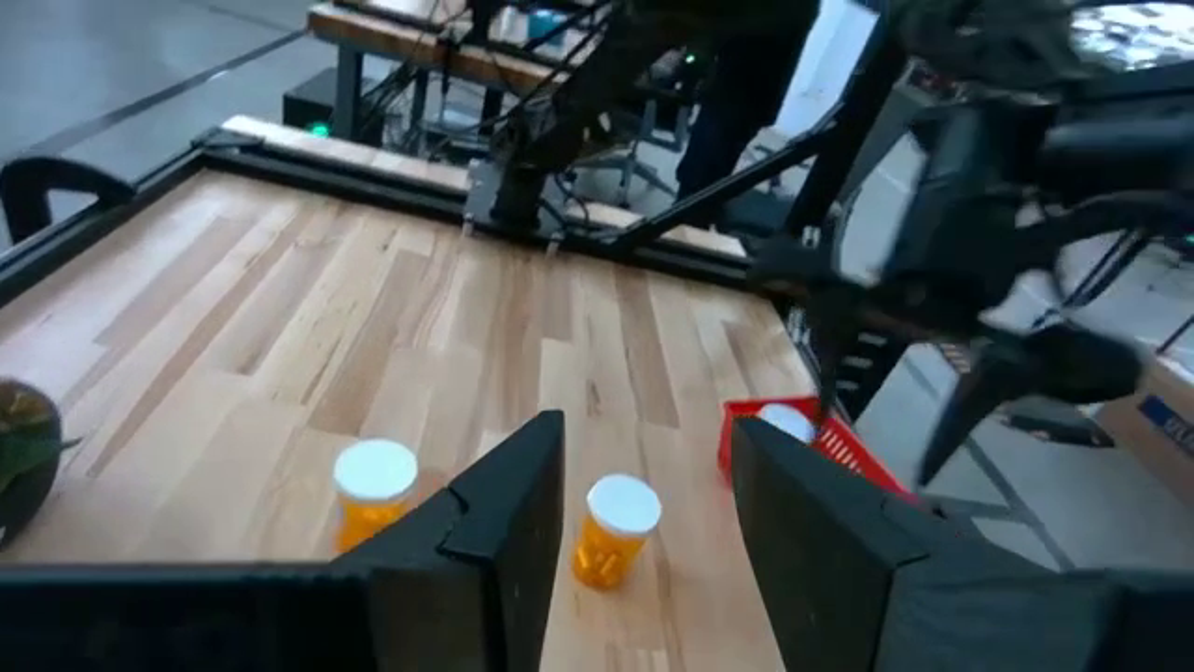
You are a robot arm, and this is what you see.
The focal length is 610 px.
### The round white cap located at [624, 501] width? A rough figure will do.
approx. 5 cm

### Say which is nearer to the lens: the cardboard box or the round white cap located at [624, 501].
the round white cap

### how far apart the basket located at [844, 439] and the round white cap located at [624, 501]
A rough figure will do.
approx. 24 cm

